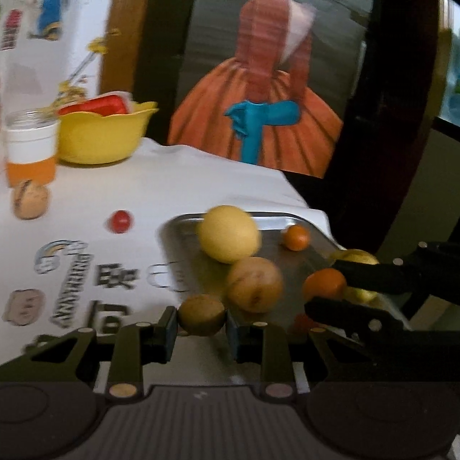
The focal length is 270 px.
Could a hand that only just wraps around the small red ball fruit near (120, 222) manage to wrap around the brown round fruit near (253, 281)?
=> no
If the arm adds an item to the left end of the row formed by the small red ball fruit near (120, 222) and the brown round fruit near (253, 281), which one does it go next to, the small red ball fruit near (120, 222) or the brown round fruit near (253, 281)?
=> the small red ball fruit
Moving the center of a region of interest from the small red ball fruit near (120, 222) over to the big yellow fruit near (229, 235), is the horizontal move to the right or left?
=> right
